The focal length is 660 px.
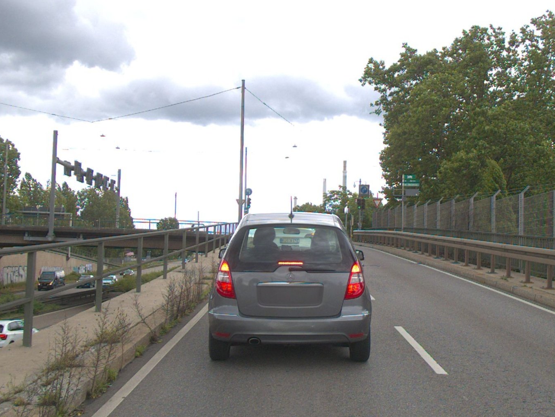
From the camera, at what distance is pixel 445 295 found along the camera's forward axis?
13.4 meters

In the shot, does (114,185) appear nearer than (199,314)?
No

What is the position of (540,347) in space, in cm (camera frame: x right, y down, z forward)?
(326, 164, 804)

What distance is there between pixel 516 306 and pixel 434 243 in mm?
12840

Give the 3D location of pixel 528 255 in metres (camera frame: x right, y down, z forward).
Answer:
(5.73, 1.02, 14.81)

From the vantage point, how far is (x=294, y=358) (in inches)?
265

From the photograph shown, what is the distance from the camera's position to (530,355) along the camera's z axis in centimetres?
746

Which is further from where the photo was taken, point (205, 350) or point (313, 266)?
point (205, 350)

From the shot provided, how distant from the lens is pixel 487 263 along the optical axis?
802 inches

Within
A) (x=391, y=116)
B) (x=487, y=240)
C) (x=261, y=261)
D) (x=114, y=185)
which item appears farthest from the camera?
(x=114, y=185)

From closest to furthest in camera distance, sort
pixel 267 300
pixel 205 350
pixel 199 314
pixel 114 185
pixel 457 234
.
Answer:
1. pixel 267 300
2. pixel 205 350
3. pixel 199 314
4. pixel 457 234
5. pixel 114 185

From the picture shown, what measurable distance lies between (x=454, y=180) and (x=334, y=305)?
97.4ft

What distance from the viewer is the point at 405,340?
840 cm

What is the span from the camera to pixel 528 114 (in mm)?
40533

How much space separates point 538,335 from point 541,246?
313 inches

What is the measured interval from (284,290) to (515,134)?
2899 centimetres

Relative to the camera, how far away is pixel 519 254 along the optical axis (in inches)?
607

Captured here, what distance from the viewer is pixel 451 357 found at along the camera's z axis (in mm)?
7338

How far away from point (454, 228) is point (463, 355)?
61.2ft

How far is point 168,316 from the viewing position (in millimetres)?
9266

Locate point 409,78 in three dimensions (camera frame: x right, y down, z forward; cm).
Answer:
(817, -766, 4064)

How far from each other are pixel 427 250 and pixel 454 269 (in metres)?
9.57

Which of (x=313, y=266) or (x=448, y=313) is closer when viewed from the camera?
(x=313, y=266)
